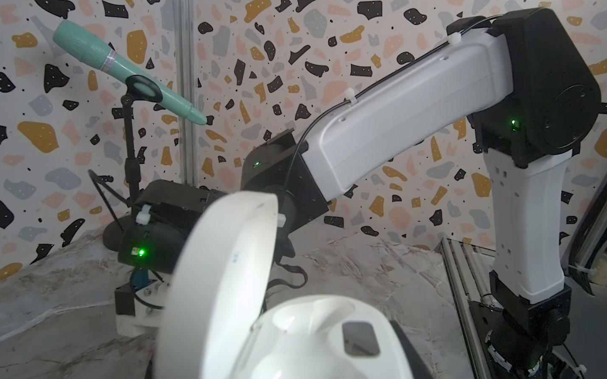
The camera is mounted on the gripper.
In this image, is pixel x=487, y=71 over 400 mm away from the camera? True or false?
False.
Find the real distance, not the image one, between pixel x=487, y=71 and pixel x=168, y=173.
785 mm or so.
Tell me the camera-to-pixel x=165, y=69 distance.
Close to 703 mm.
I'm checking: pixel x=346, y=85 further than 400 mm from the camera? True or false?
True.
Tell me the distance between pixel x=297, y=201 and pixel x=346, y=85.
My estimate is 521 mm.
